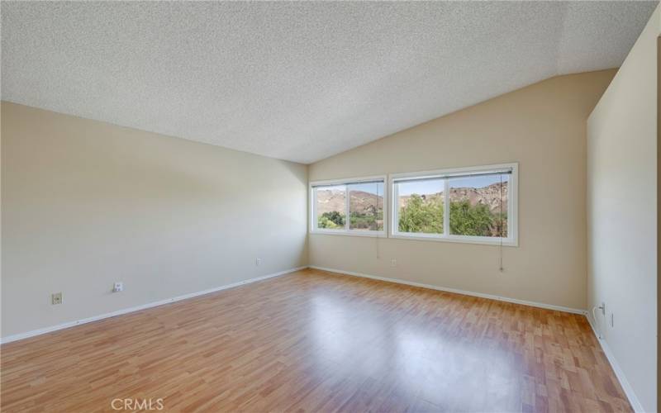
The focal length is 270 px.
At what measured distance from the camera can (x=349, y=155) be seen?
215 inches

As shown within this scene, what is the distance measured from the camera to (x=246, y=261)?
484cm

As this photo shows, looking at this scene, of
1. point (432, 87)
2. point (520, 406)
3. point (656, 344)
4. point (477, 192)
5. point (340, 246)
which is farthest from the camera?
point (340, 246)

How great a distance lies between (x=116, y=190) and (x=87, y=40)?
1863 millimetres

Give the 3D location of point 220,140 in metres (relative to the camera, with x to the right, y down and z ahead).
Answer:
(-1.70, -1.02, 4.22)

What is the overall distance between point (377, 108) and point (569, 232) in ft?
9.55

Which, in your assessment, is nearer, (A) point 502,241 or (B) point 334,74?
(B) point 334,74

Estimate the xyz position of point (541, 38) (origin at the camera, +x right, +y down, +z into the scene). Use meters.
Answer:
(2.10, -1.67, 2.72)

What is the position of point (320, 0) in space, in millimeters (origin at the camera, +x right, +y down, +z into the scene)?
(-74, -1486, 1976)

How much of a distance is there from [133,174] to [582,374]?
16.4 ft

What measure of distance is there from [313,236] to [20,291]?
4.26 m

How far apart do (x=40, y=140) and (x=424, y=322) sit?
4.59 metres

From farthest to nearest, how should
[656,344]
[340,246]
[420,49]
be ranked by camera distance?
[340,246] > [420,49] > [656,344]

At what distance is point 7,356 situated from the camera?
7.89ft

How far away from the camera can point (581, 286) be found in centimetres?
337

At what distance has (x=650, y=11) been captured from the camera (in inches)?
89.7

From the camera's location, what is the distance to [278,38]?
2.28m

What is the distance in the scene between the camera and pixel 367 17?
2.19 metres

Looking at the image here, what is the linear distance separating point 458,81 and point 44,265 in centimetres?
506

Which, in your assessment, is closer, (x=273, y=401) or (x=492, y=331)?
(x=273, y=401)

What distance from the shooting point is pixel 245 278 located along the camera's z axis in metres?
4.81

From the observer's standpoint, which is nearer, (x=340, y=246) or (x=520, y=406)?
(x=520, y=406)

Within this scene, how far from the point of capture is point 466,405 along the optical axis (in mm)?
1784
